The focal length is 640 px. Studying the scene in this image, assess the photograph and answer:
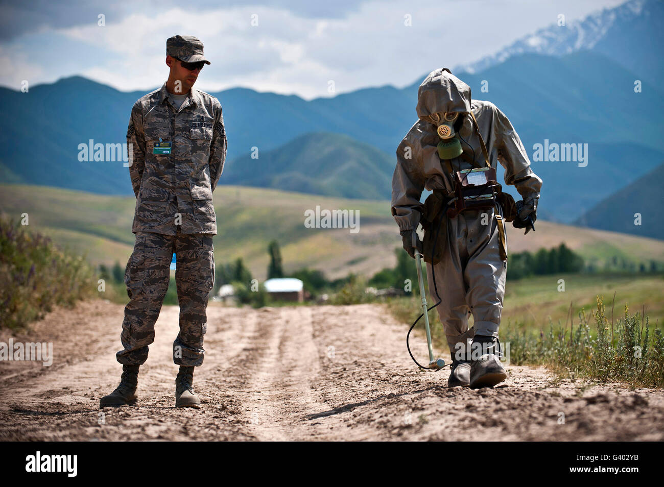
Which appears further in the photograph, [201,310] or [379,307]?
[379,307]

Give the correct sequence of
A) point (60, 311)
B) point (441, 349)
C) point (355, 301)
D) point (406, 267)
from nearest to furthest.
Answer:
point (441, 349), point (60, 311), point (355, 301), point (406, 267)

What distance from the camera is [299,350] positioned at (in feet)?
29.9

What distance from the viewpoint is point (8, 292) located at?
34.9 ft

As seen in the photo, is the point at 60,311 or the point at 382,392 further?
the point at 60,311

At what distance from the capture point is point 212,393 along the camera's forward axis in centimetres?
576

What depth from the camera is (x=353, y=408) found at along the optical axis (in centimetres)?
467

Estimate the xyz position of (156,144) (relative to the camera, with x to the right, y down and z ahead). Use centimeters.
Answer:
(-130, -73, 474)

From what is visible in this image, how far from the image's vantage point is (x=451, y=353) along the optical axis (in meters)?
5.04

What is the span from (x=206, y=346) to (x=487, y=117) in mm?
6144

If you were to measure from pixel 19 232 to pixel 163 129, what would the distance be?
1011 cm

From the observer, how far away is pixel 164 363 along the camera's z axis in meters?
8.06

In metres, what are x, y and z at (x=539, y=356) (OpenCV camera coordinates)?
(2.36, 1.29, 7.28)

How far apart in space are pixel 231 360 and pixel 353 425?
4.49m

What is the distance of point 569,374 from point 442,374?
42.7 inches

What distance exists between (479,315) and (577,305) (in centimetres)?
2893

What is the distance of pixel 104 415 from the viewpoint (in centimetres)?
403

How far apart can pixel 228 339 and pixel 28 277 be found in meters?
4.06

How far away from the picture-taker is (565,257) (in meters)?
69.1

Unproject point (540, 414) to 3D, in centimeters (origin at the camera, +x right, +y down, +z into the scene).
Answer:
(108, 89, 332)

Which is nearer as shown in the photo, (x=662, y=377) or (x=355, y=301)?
(x=662, y=377)

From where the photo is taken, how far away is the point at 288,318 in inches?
525
